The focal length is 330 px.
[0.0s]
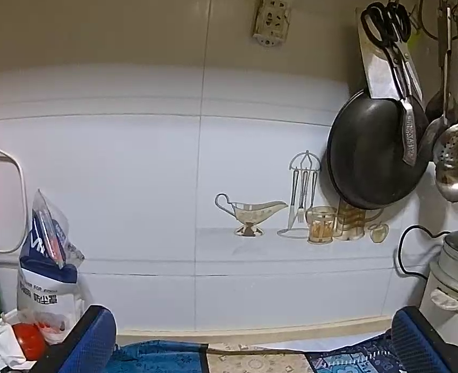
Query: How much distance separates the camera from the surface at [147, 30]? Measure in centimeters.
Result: 52.3 cm
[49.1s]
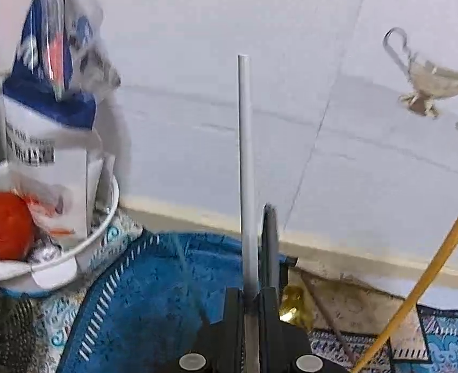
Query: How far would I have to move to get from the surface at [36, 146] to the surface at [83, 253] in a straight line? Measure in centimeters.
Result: 11.6 cm
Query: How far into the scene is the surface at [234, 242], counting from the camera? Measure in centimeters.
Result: 42.8 cm
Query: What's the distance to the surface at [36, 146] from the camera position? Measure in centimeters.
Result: 24.0 cm
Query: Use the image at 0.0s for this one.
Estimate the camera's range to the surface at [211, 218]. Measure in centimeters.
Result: 60.0 cm
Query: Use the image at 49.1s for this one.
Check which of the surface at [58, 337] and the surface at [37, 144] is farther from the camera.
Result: the surface at [58, 337]
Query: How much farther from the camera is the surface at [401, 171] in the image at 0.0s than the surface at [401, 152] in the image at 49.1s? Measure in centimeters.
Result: 21.1 cm
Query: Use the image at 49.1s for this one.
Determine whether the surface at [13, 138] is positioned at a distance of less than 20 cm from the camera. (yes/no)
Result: no
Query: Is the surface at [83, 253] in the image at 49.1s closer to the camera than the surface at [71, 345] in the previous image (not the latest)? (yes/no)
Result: no
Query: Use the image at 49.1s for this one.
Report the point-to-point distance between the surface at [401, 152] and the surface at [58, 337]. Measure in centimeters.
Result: 44.1 cm
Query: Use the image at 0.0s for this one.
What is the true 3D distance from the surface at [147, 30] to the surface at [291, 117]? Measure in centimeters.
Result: 30.5 cm
